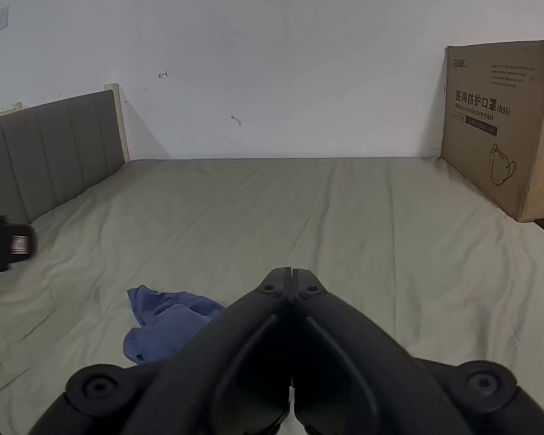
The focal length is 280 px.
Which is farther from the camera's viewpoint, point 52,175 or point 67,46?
point 67,46

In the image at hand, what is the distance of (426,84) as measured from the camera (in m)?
0.95

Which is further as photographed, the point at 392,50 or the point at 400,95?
the point at 400,95

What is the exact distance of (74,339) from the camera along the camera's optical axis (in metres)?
0.37

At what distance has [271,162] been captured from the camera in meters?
1.12

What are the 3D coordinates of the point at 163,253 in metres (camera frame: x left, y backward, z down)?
(0.243, -0.599, 0.088)

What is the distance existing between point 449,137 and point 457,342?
0.95 meters

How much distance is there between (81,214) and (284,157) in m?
0.83

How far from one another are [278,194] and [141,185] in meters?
0.51

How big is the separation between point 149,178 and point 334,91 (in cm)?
82.3

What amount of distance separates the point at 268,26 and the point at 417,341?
1120mm

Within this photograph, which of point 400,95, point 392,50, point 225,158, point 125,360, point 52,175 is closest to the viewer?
point 125,360

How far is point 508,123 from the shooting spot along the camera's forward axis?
0.58 meters

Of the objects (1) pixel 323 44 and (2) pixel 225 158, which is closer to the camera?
(1) pixel 323 44

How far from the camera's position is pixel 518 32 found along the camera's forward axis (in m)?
0.72

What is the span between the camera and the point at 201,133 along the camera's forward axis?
1.18m

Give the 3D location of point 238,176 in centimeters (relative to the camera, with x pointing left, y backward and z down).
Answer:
(12.3, -99.9, -14.8)

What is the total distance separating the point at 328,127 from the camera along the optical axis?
110.1cm

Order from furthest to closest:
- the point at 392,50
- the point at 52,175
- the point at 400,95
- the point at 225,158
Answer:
the point at 225,158 > the point at 400,95 > the point at 392,50 > the point at 52,175

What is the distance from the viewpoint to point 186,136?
46.91 inches

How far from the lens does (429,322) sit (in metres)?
0.39

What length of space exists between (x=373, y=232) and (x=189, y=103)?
94.3 cm

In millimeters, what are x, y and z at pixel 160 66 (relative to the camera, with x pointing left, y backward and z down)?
(513, -1042, -644)
